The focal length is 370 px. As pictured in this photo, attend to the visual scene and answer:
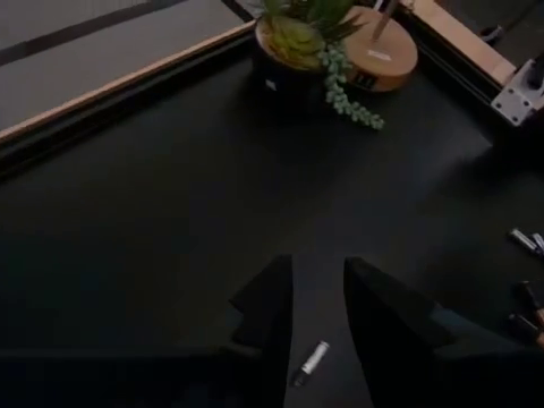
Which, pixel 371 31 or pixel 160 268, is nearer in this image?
pixel 160 268

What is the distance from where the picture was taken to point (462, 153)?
49.5cm

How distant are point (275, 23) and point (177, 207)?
23.0 centimetres

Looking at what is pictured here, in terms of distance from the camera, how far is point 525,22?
8.037 feet

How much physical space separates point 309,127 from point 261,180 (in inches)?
4.11

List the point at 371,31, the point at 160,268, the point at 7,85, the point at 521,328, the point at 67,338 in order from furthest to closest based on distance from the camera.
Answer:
the point at 7,85, the point at 371,31, the point at 521,328, the point at 160,268, the point at 67,338

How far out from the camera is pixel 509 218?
1.510 feet

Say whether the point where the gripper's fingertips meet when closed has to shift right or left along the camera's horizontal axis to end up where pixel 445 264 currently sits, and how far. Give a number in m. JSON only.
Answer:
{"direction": "right", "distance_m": 0.181}

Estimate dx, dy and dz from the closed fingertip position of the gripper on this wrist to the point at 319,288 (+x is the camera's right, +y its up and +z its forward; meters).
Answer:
(0.032, -0.062, 0.244)

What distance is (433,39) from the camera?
59.1 cm

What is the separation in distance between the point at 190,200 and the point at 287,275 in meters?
0.288

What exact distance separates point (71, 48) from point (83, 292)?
148.2 centimetres

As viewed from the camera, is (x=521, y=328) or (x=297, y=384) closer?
(x=297, y=384)

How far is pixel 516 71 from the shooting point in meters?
0.609

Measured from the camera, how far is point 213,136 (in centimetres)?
40.6

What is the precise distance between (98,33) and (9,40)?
310 mm

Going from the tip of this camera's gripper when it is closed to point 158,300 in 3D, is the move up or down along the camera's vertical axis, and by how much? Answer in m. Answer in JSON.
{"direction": "down", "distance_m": 0.062}

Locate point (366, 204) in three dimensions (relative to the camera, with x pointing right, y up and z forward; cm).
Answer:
(10.7, -0.1, 41.3)

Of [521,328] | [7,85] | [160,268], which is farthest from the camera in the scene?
[7,85]

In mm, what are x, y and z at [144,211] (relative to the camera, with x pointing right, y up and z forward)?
(-119, -7, 347)

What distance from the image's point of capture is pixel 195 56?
440 mm

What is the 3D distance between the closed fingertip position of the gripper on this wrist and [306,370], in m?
0.236

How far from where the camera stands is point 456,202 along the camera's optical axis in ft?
1.476

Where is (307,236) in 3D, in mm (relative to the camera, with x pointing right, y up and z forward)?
(37, -33, 376)

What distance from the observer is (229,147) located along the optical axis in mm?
404

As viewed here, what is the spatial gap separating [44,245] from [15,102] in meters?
1.259

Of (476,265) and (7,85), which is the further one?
(7,85)
